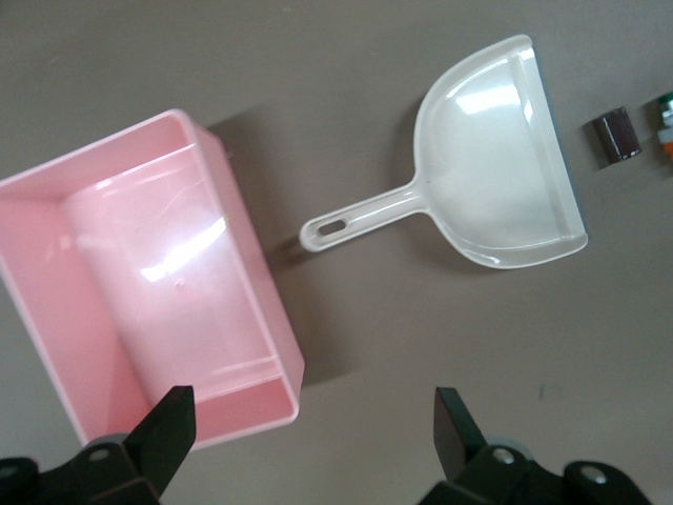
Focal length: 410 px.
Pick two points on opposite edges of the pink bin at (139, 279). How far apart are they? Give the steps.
Real span ≈ 32.0 cm
Opposite edges: (88, 146), (201, 446)
Span in the image = √((201 - 88)² + (446 - 146)²) = 321 px
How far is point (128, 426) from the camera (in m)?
0.495
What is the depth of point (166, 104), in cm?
47.2
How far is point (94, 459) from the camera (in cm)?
10.2
